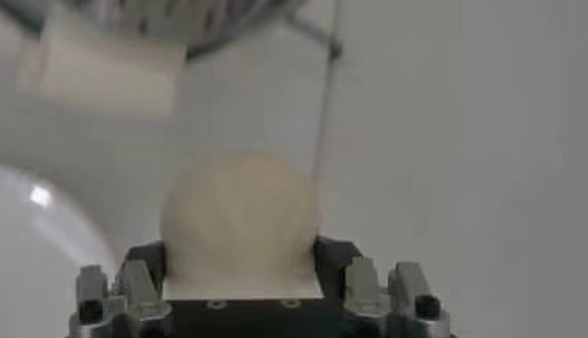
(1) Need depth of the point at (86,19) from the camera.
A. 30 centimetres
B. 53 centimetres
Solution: A.
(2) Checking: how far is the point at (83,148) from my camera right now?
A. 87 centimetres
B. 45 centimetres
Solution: B.
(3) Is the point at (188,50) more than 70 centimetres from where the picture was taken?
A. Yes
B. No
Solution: B.
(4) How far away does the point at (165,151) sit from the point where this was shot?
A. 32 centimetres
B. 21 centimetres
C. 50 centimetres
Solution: C.
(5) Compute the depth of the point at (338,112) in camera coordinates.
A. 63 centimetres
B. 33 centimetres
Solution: A.
